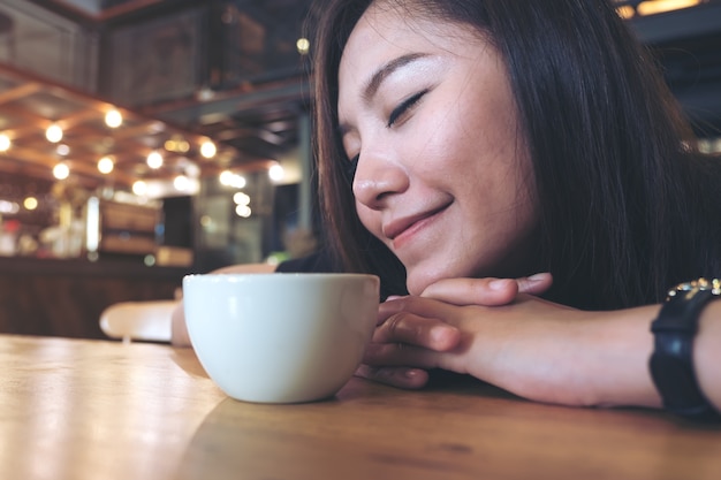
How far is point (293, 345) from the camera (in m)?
0.457
